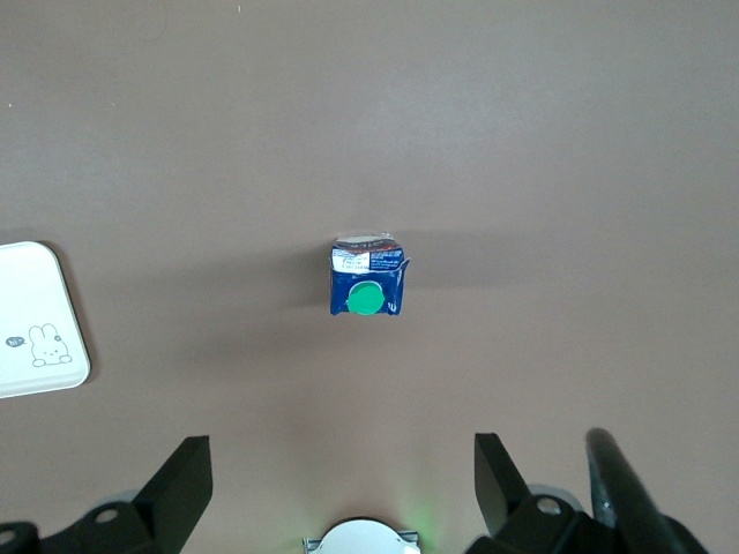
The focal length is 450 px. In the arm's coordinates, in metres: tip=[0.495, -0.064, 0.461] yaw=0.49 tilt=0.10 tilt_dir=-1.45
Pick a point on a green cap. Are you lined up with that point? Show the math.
Green cap: pixel (365, 300)
Spot straight below the gripper: (367, 285)
Error right in the picture ≈ -0.003 m
Error up in the picture ≈ -0.016 m
Picture right, in the arm's axes = (cos(yaw), sin(yaw)) = (cos(0.49), sin(0.49)) = (0.882, 0.471)
Picture up, in the arm's axes = (-sin(yaw), cos(yaw)) = (-0.471, 0.882)
Move = error right * picture right + error up * picture up = -0.003 * (0.882, 0.471) + (-0.016) * (-0.471, 0.882) = (0.005, -0.016) m
New position = tip + move = (0.495, -0.064) + (0.005, -0.016) = (0.500, -0.080) m
Length of the move = sqrt(0.005^2 + (-0.016)^2) = 0.017 m
Lined up (within 0.02 m)? 0.017 < 0.02, so yes
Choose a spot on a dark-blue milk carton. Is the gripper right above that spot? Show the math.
Dark-blue milk carton: pixel (367, 262)
Spot straight below the gripper: (367, 285)
Error right in the picture ≈ 0.001 m
Error up in the picture ≈ 0.020 m
Picture right, in the arm's axes = (cos(yaw), sin(yaw)) = (cos(0.49), sin(0.49)) = (0.882, 0.471)
Picture up, in the arm's axes = (-sin(yaw), cos(yaw)) = (-0.471, 0.882)
Move = error right * picture right + error up * picture up = 0.001 * (0.882, 0.471) + 0.020 * (-0.471, 0.882) = (-0.009, 0.018) m
New position = tip + move = (0.495, -0.064) + (-0.009, 0.018) = (0.486, -0.046) m
Length of the move = sqrt((-0.009)^2 + 0.018^2) = 0.02012 m
Lined up (within 0.02 m)? 0.02012 >= 0.02, so no
